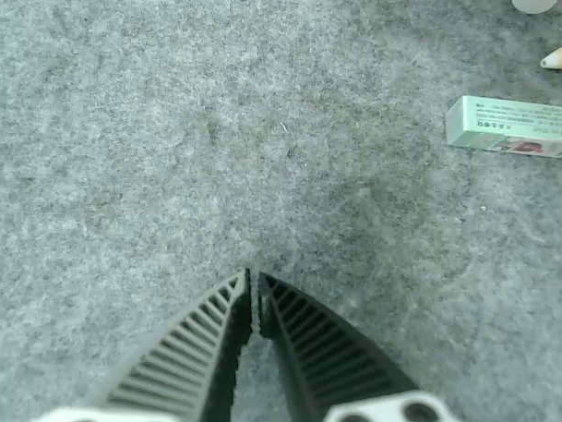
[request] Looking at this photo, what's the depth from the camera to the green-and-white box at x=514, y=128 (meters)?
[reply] 0.167 m
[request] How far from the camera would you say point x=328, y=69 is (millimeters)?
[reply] 188 mm
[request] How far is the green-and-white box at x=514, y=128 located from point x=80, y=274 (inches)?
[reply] 7.0 in
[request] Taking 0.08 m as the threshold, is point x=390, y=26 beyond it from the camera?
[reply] yes
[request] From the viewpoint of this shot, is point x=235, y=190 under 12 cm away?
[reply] no
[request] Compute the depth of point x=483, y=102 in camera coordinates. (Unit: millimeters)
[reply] 169 mm
